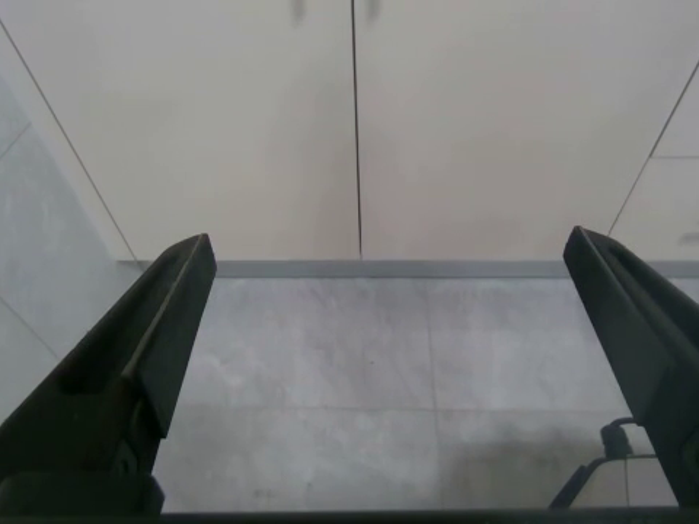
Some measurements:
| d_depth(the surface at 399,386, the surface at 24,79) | 228 millimetres |
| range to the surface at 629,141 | 667 millimetres |
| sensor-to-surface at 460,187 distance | 742 millimetres |
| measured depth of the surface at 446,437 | 788 millimetres |
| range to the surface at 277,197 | 771 millimetres |
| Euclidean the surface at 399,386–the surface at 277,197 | 400 millimetres |
